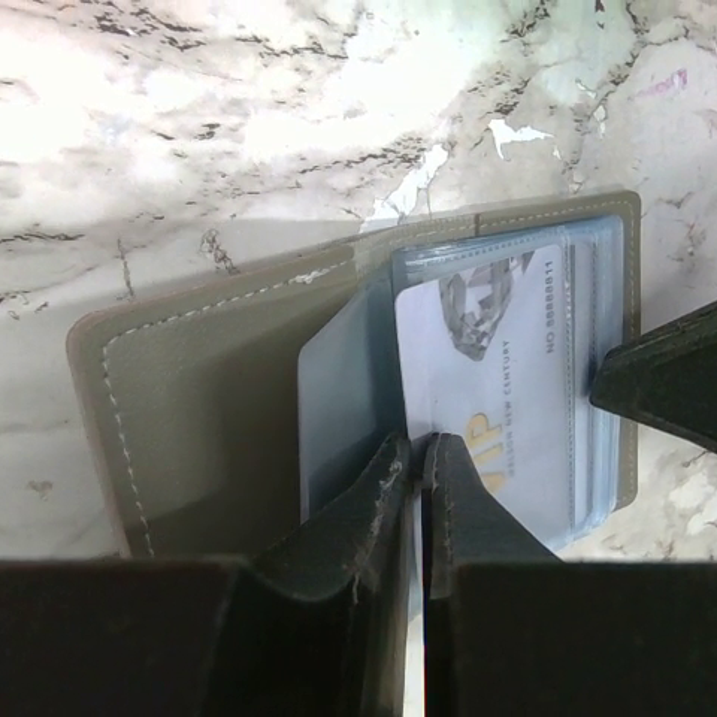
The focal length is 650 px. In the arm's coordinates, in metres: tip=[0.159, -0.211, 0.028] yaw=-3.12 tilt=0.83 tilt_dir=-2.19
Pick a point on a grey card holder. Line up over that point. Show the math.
Grey card holder: at (179, 357)
Where the gripper would land: (386, 425)
Offset right in the picture ≈ -0.047 m
Offset up in the picture ≈ 0.024 m
Picture right, in the arm's axes = (cos(yaw), sin(yaw)) = (cos(-3.12), sin(-3.12)) = (-1.000, -0.022)
Picture up, in the arm's axes = (-sin(yaw), cos(yaw)) = (0.022, -1.000)
Move = offset right × picture right + offset up × picture up = -0.047 × (-1.000, -0.022) + 0.024 × (0.022, -1.000) = (0.048, -0.023) m
New position = tip + move = (0.159, -0.211) + (0.048, -0.023) = (0.207, -0.234) m
Length of the move = √(0.048² + (-0.023)²) = 0.053 m
Lined up before moving (within 0.02 m)? 0.053 ≥ 0.02, so no
